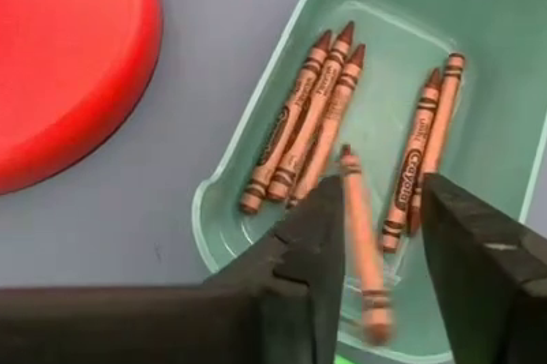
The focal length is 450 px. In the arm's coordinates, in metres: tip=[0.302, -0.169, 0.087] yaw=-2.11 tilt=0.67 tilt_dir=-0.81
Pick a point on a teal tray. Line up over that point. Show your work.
Teal tray: pixel (510, 12)
Going straight down, the gripper lands at: (322, 225)
Error right in the picture ≈ 0.076 m
Error up in the picture ≈ 0.090 m
Picture right, in the arm's axes = (cos(yaw), sin(yaw)) = (cos(-2.11), sin(-2.11)) = (-0.513, -0.858)
Picture up, in the arm's axes = (-sin(yaw), cos(yaw)) = (0.858, -0.513)
Move = error right * picture right + error up * picture up = 0.076 * (-0.513, -0.858) + 0.090 * (0.858, -0.513) = (0.038, -0.111) m
New position = tip + move = (0.302, -0.169) + (0.038, -0.111) = (0.340, -0.280) m
Length of the move = sqrt(0.038^2 + (-0.111)^2) = 0.117 m
Lined up before the move (within 0.02 m)? 0.117 >= 0.02, so no
